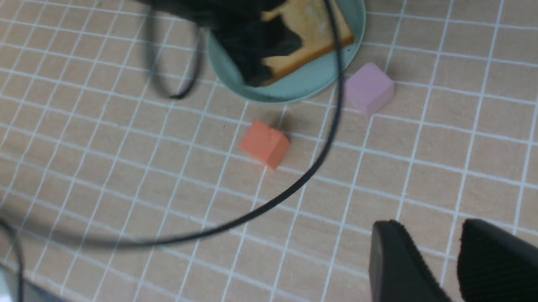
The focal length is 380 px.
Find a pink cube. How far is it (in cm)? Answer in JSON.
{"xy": [368, 85], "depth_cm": 37.7}
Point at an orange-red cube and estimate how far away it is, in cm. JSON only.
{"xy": [266, 143], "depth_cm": 39.3}
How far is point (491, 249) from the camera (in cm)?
9.7
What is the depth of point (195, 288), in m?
0.407
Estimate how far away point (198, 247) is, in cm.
41.9
